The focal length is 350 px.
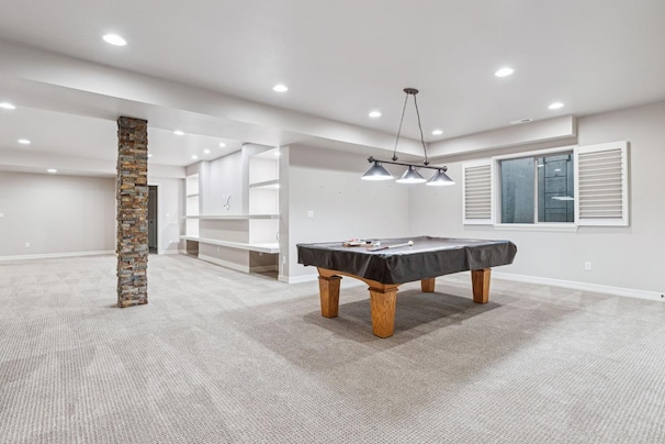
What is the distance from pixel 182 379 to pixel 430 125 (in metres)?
5.11

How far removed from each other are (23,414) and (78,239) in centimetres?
982

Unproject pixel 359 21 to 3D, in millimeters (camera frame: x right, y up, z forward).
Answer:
(208, 1559, 2742)

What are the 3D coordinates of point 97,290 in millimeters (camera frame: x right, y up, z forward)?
(-3548, -1036, 5174)

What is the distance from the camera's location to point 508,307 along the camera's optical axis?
4.26 metres

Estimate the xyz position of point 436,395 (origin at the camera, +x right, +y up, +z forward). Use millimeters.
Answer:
(643, -1074, 2163)

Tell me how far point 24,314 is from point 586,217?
7440 millimetres

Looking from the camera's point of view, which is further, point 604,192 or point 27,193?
point 27,193

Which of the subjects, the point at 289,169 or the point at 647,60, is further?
the point at 289,169

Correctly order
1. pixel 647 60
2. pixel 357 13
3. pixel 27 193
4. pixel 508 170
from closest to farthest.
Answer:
pixel 357 13
pixel 647 60
pixel 508 170
pixel 27 193

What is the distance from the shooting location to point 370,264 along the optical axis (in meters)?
3.07

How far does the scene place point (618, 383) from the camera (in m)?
2.35

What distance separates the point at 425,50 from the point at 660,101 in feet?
12.1

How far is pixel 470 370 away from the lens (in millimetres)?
2510

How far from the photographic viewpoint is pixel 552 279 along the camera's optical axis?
5604 millimetres

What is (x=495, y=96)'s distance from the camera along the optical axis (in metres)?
4.42

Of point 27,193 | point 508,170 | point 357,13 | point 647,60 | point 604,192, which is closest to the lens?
point 357,13

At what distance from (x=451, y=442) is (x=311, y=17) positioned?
2.91m

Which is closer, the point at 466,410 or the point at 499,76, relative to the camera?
the point at 466,410

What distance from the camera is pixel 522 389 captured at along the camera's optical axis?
225 centimetres

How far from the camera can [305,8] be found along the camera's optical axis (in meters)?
2.56

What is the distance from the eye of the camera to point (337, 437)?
5.68ft

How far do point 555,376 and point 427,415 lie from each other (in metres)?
1.14
